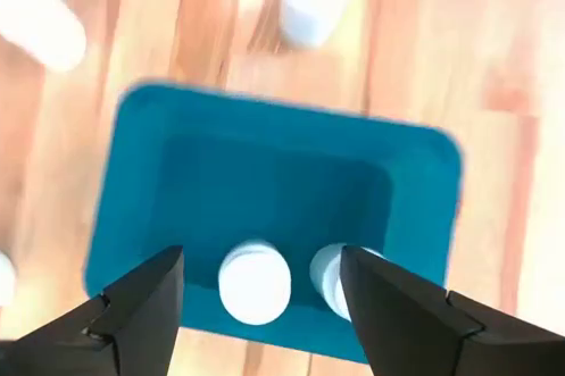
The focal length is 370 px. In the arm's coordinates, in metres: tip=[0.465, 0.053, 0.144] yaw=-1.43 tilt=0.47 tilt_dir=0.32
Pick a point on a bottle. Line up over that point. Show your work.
Bottle: pixel (254, 276)
Going straight down, the gripper lands at: (271, 255)
Gap right in the picture ≈ -0.008 m
Gap up in the picture ≈ -0.010 m
Picture right, in the arm's axes = (cos(yaw), sin(yaw)) = (cos(-1.43), sin(-1.43)) = (0.140, -0.990)
Picture up, in the arm's axes = (-sin(yaw), cos(yaw)) = (0.990, 0.140)
Move = gap right · picture right + gap up · picture up = -0.008 · (0.140, -0.990) + (-0.010) · (0.990, 0.140) = (-0.011, 0.007) m
Goal = tip + move = (0.465, 0.053) + (-0.011, 0.007) = (0.454, 0.060) m
Distance to move = √((-0.011)² + 0.007²) = 0.013 m
Lined up already (within 0.02 m)? 0.013 < 0.02, so yes
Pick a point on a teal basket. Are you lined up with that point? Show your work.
Teal basket: pixel (235, 169)
Going straight down, the gripper lands at: (271, 255)
Gap right in the picture ≈ -0.024 m
Gap up in the picture ≈ 0.057 m
Picture right, in the arm's axes = (cos(yaw), sin(yaw)) = (cos(-1.43), sin(-1.43)) = (0.140, -0.990)
Picture up, in the arm's axes = (-sin(yaw), cos(yaw)) = (0.990, 0.140)
Move = gap right · picture right + gap up · picture up = -0.024 · (0.140, -0.990) + 0.057 · (0.990, 0.140) = (0.053, 0.032) m
Goal = tip + move = (0.465, 0.053) + (0.053, 0.032) = (0.518, 0.085) m
Distance to move = √(0.053² + 0.032²) = 0.062 m
Lined up (within 0.02 m)? 0.062 ≥ 0.02, so no
